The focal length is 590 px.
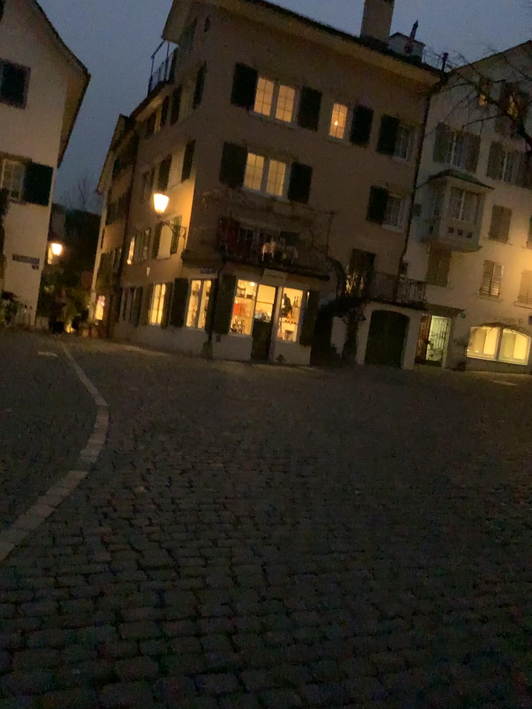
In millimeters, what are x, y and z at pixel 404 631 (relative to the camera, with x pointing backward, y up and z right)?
(-2617, -1260, 617)

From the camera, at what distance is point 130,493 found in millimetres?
4008

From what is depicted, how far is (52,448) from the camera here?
4.74 m

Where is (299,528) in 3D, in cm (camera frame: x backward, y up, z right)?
(-376, -116, 22)

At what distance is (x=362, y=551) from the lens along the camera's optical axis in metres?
3.52

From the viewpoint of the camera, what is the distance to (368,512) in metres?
4.28

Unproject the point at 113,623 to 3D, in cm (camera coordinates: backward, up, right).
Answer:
(-238, -111, -61)

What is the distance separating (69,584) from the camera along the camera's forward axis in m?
2.66

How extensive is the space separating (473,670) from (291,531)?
1.50 m

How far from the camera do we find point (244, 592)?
279cm

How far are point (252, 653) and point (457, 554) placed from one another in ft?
6.06

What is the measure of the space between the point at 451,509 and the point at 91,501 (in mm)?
2701

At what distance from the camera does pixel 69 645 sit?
7.18ft

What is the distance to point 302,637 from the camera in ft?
8.07

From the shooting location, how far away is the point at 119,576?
9.16 ft
